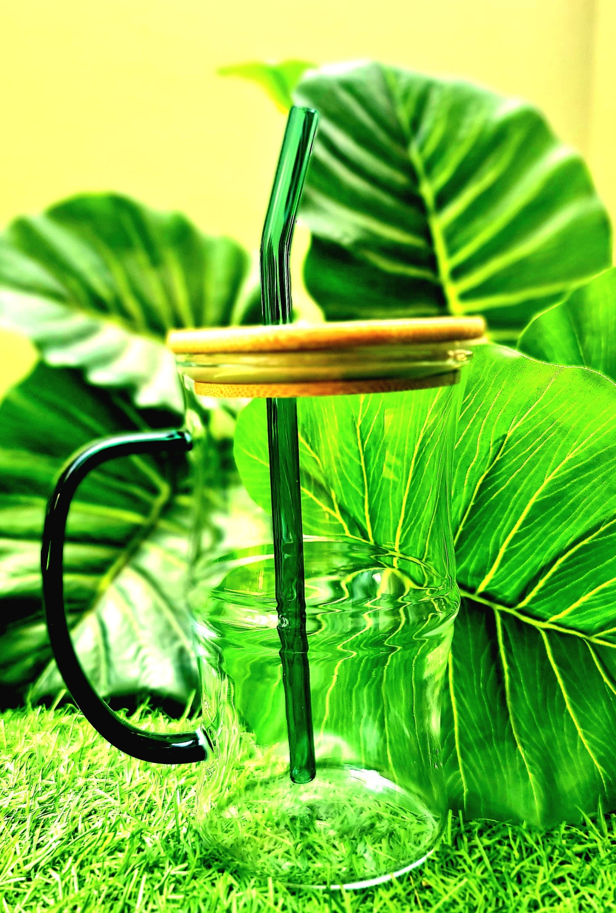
Query: How much larger is the depth of the cup base located at (x=321, y=829) than that of the wooden lid located at (x=326, y=336) (inches)? Just the number.
Result: 1.9
Query: What's the distance between the clear glass mug located at (x=344, y=597) and the glass handle located at (x=58, y=614) (inches)? Just the number.
Result: 3.2
Query: What's the camera's distance to the glass handle located at (x=58, y=614) (inches)? Just the number.
Result: 13.6
Query: Estimate how far the green glass straw located at (x=288, y=445) lies from the wooden lid located at (x=326, y=336) in the physical scene. [inches] Just the number.
Result: 1.7
Query: Let me know whether the clear glass mug located at (x=344, y=597) is farther from the camera than 7 in.
Result: yes
Query: Could you work out the distance between the surface at (x=392, y=468) and the cup base located at (x=321, y=829) (inches)? Just the number.
Result: 4.0
Query: Does the gap between the lens and the green glass straw located at (x=288, y=445) exceed 5 in?
Result: yes
Query: Checking: how far is the surface at (x=604, y=544) from my camera right now (inches)? Just the number.
Result: 14.6
